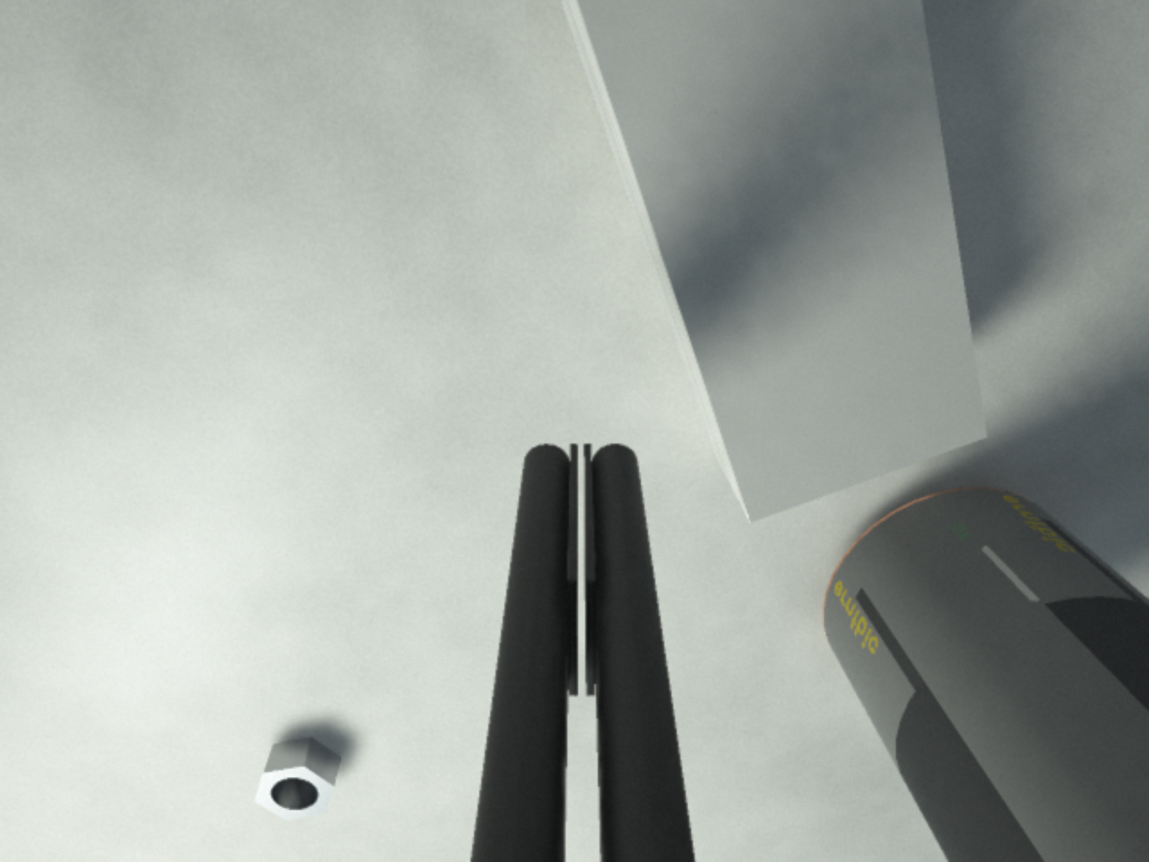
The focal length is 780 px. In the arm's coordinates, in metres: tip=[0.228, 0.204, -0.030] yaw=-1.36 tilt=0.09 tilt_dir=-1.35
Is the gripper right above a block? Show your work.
Block: pixel (794, 228)
Spot straight below the gripper: (560, 376)
Offset right in the image ≈ 0.040 m
Offset up in the image ≈ 0.038 m
Image right, in the arm's axes = (cos(yaw), sin(yaw)) = (cos(-1.36), sin(-1.36)) = (0.209, -0.978)
Image up, in the arm's axes = (-sin(yaw), cos(yaw)) = (0.978, 0.209)
Move = offset right × image right + offset up × image up = 0.040 × (0.209, -0.978) + 0.038 × (0.978, 0.209) = (0.046, -0.031) m
New position = tip + move = (0.228, 0.204) + (0.046, -0.031) = (0.274, 0.173) m
Distance to move = √(0.046² + (-0.031)²) = 0.055 m
Lined up (within 0.02 m)? 0.055 ≥ 0.02, so no
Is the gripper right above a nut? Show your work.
Nut: pixel (297, 791)
Spot straight below the gripper: (560, 376)
Offset right in the image ≈ -0.076 m
Offset up in the image ≈ -0.123 m
Image right, in the arm's axes = (cos(yaw), sin(yaw)) = (cos(-1.36), sin(-1.36)) = (0.209, -0.978)
Image up, in the arm's axes = (-sin(yaw), cos(yaw)) = (0.978, 0.209)
Move = offset right × image right + offset up × image up = -0.076 × (0.209, -0.978) + (-0.123) × (0.978, 0.209) = (-0.136, 0.049) m
New position = tip + move = (0.228, 0.204) + (-0.136, 0.049) = (0.092, 0.253) m
Distance to move = √((-0.136)² + 0.049²) = 0.145 m
Lined up (within 0.02 m)? 0.145 ≥ 0.02, so no
